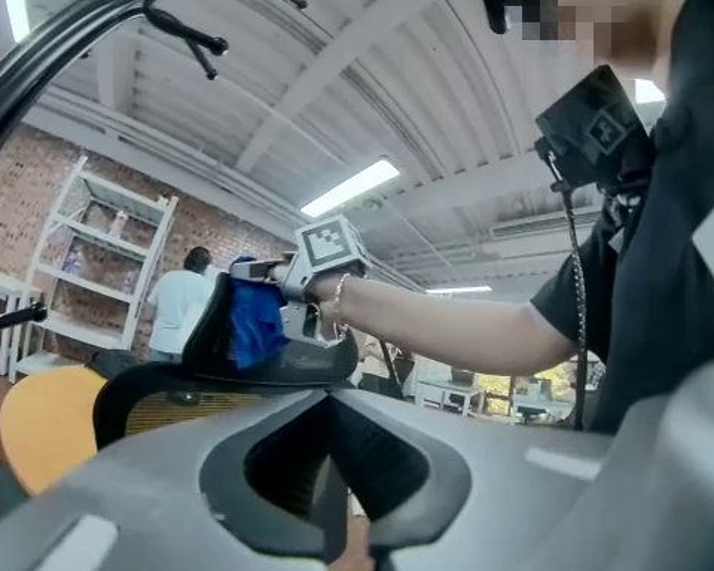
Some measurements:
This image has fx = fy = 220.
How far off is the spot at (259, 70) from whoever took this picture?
1.28 m
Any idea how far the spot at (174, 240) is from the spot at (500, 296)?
5.43 m
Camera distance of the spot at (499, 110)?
1.45 m
